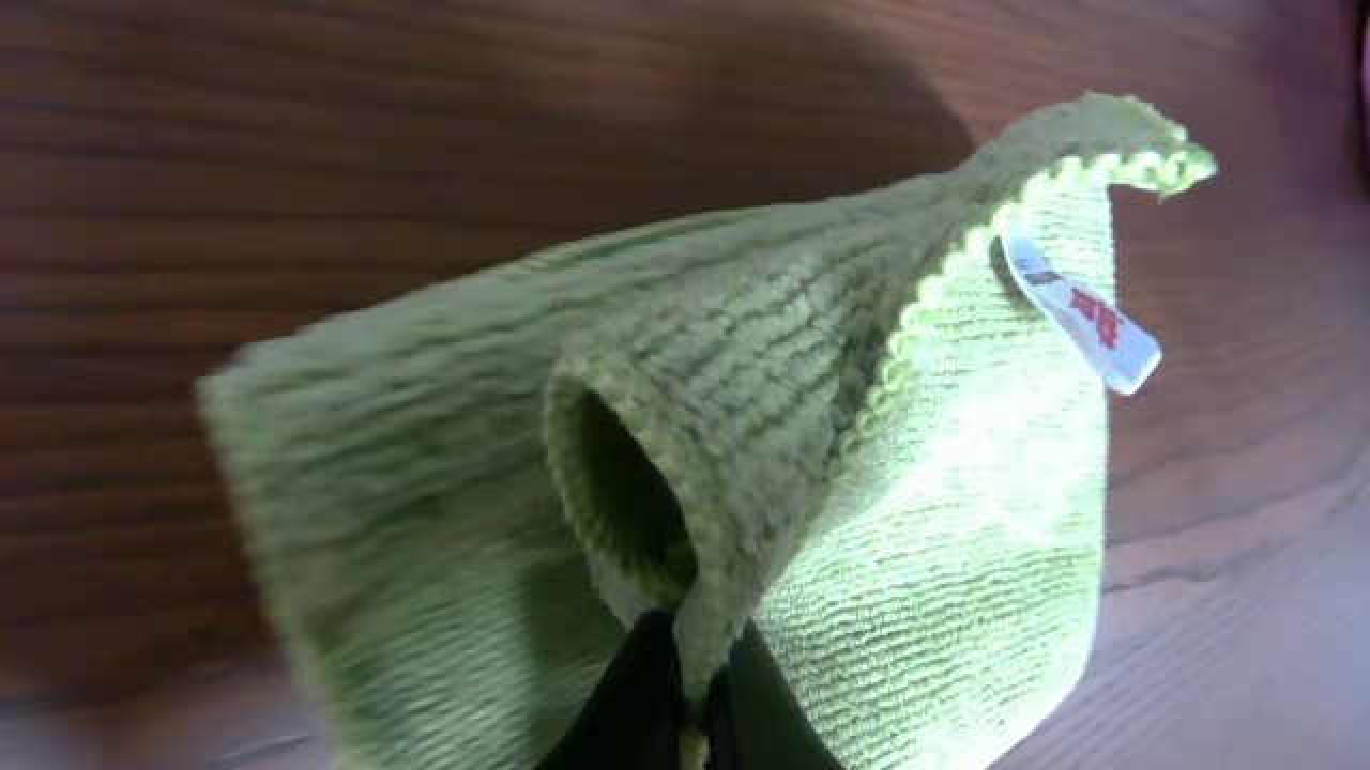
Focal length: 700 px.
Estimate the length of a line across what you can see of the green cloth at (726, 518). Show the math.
Actual size: about 15.4 cm
Edges: (288, 643), (1106, 411)
Apparent size = sqrt((1106 - 288)^2 + (643 - 411)^2) = 850 px
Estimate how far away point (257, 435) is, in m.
0.095
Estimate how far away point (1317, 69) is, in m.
0.310
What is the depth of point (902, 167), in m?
0.168
